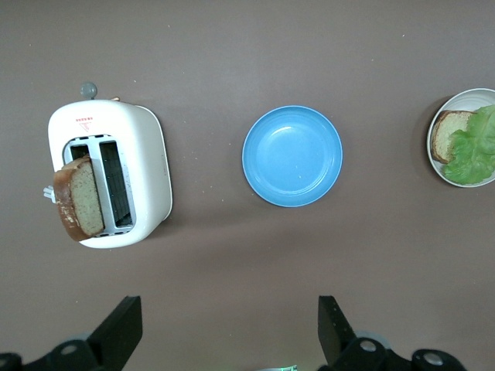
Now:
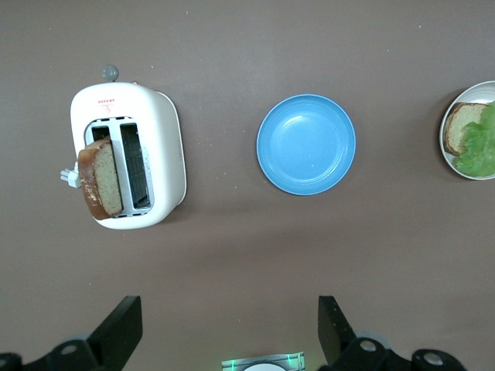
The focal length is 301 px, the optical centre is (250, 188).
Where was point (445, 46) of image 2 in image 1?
[429, 55]
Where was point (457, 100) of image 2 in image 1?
[443, 108]
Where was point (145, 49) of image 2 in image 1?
[128, 64]
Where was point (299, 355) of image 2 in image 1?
[292, 368]
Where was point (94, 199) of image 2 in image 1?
[71, 221]
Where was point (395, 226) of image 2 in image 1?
[385, 235]
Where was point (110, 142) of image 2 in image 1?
[89, 160]
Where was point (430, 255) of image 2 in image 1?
[422, 264]
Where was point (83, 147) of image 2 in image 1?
[61, 166]
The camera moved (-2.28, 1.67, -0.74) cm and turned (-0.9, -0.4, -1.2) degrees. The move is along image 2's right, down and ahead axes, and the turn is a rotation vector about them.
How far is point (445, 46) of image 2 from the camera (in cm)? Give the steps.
Same point in image 1: (429, 55)
Lens distortion: small
Without the rotation = (429, 55) rotated by (0.9, 0.4, 1.2) degrees = (436, 53)
Parallax in x = 436 - 445 = -9 px, too small to triangulate
Estimated depth ≈ 59.5 cm
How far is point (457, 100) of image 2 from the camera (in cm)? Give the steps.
Same point in image 1: (443, 108)
Lens distortion: small
Without the rotation = (443, 108) rotated by (0.9, 0.4, 1.2) degrees = (449, 107)
Parallax in x = 449 - 457 = -8 px, too small to triangulate
Estimated depth ≈ 60.4 cm
